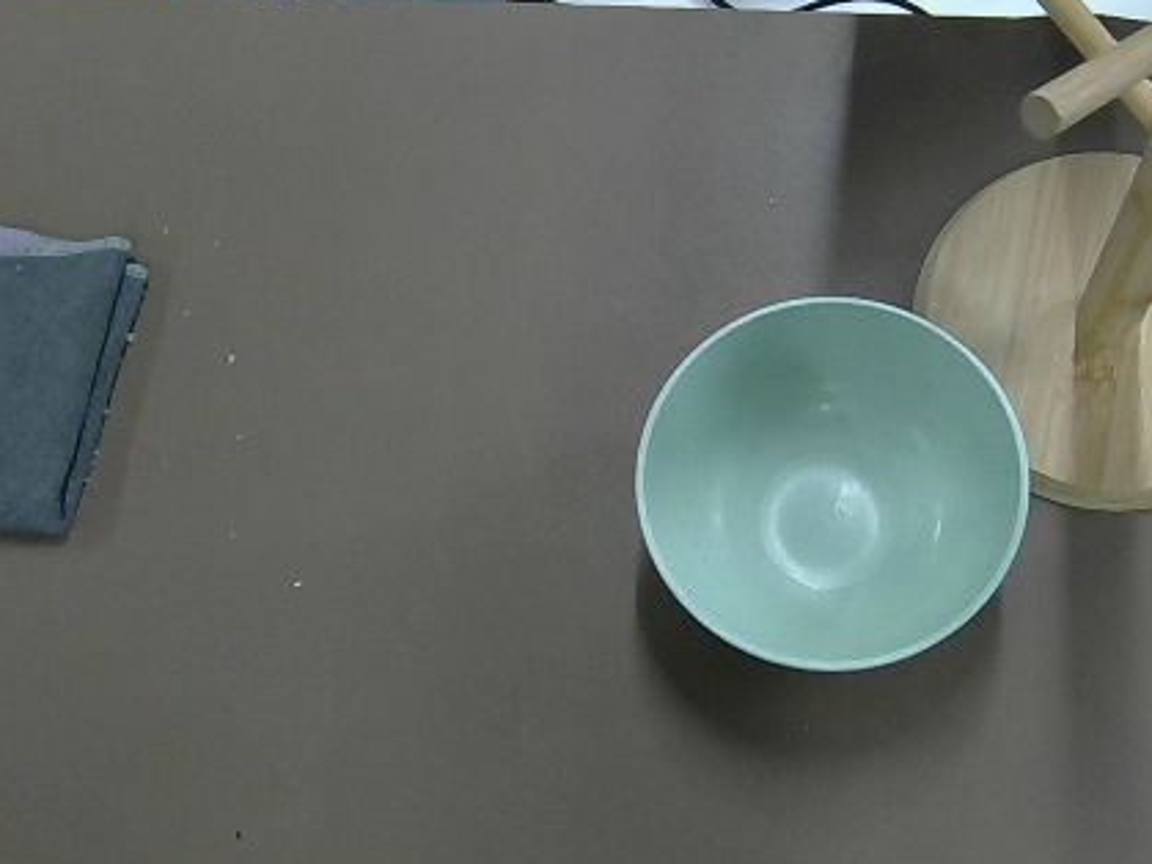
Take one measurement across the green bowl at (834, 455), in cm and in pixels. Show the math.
Physical size ~ 13.4 cm
Opposite edges: (636, 484), (1026, 484)
Size in pixels = 1026 - 636 = 390 px
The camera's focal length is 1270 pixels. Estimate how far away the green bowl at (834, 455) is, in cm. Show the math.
Distance = focal length * physical size / size in pixels = 1270 * 13.4 / 390 = 43.6 cm
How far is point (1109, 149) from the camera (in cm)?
53.9
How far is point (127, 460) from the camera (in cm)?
50.9
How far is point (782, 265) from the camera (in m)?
0.53
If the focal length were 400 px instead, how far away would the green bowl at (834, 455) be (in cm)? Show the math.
Distance = focal length * physical size / size in pixels = 400 * 13.4 / 390 = 13.7 cm
